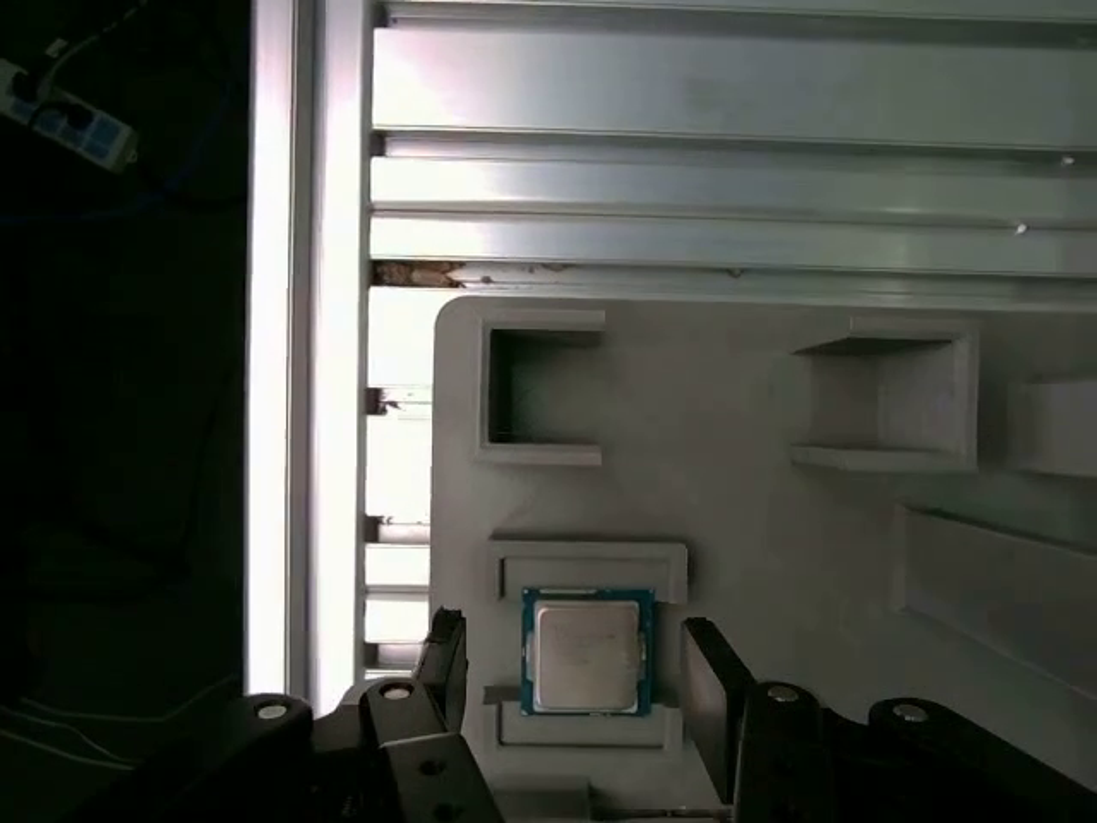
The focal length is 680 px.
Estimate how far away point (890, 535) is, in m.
0.207
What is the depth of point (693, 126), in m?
0.211
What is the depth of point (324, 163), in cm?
21.0
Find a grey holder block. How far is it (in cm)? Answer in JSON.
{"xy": [523, 564], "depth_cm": 19.6}
